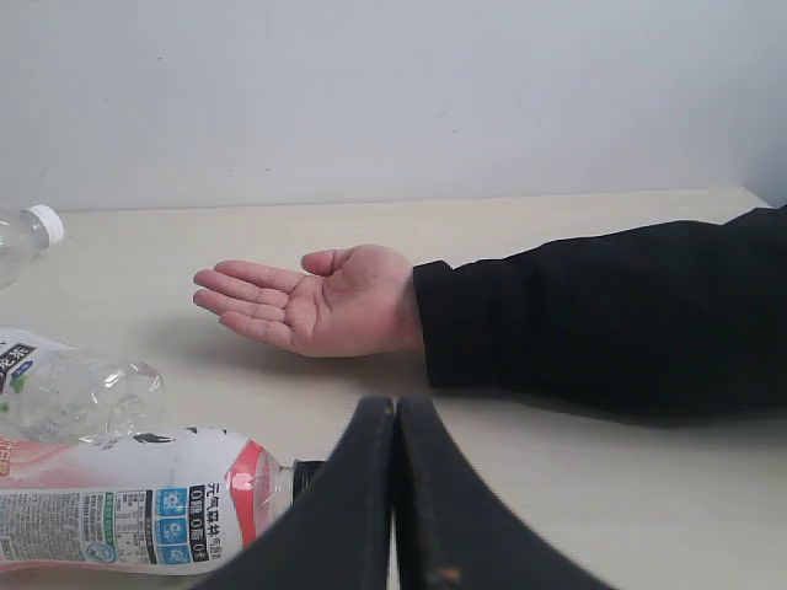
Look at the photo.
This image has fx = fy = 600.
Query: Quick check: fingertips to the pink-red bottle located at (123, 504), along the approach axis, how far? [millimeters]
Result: About 100mm.
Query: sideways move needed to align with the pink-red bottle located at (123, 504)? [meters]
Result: Left 0.109m.
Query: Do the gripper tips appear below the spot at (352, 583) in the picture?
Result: No.
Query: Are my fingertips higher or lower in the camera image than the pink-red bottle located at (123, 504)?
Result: Higher.
